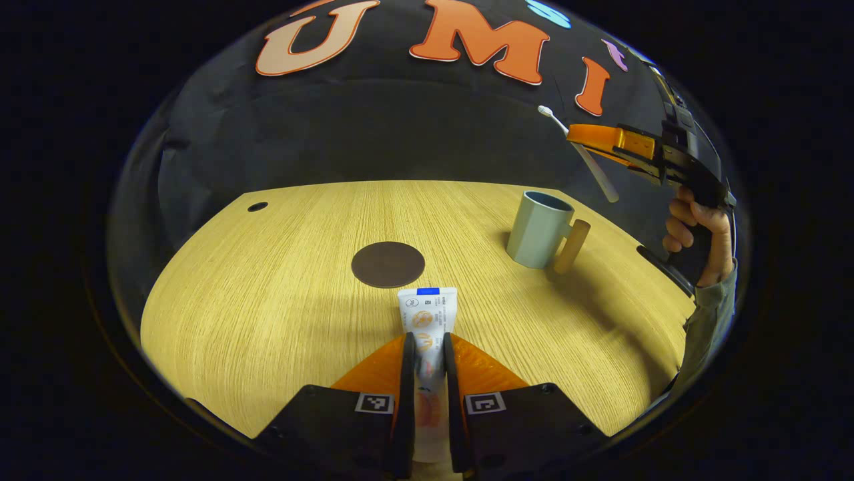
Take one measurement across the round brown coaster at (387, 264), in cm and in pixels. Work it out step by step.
Physical size ≈ 9.6 cm
Edges: (351, 264), (424, 264)
Size in pixels = 424 − 351 = 73 px
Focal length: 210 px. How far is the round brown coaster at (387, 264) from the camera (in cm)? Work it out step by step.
Depth = focal length × physical size ÷ size in pixels = 210 × 9.6 ÷ 73 = 27.6 cm
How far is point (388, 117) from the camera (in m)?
0.455
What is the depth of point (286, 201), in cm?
41.7
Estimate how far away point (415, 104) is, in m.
0.437
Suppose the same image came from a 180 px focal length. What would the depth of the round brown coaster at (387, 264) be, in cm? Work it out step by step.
Depth = focal length × physical size ÷ size in pixels = 180 × 9.6 ÷ 73 = 23.7 cm
